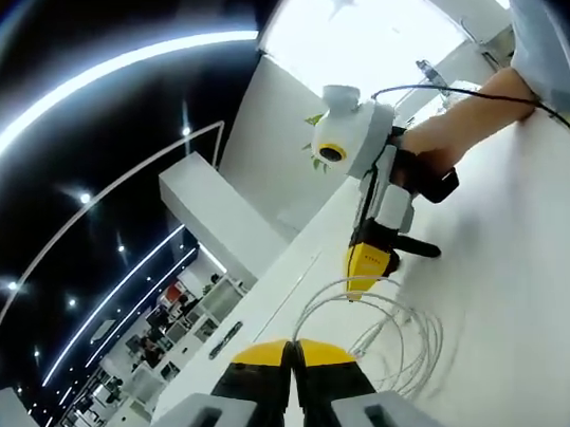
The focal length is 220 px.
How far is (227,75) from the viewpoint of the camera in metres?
2.51

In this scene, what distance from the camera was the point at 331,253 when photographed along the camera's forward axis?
1.546 ft

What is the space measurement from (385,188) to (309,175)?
9.443 feet

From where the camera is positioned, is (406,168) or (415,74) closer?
(406,168)

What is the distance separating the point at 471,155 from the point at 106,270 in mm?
5030

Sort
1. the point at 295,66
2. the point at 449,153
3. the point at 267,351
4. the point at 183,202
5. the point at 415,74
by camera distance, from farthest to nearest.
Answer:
the point at 183,202
the point at 295,66
the point at 415,74
the point at 449,153
the point at 267,351

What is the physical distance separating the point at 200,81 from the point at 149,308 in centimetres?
490.4

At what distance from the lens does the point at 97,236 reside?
2.66m

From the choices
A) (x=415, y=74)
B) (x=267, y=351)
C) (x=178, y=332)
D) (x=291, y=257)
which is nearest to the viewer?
(x=267, y=351)

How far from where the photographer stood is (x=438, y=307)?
129 millimetres

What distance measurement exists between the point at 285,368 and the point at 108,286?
5436 mm

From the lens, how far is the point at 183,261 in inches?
185.34

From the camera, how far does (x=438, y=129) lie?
164 mm

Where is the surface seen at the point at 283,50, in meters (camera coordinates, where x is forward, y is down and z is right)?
(2.089, -1.913, -0.020)

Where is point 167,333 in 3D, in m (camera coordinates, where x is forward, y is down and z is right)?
(3.337, 2.194, -2.243)

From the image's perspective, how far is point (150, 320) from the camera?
3.76 meters

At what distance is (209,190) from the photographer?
304.1 centimetres

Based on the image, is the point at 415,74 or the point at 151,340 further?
the point at 151,340

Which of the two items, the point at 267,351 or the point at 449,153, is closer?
the point at 267,351

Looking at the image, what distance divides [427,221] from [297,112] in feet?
8.47

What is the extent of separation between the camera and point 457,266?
0.466 feet

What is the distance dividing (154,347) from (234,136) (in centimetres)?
439.3

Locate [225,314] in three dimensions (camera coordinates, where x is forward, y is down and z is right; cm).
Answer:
(203.9, 100.9, -60.7)
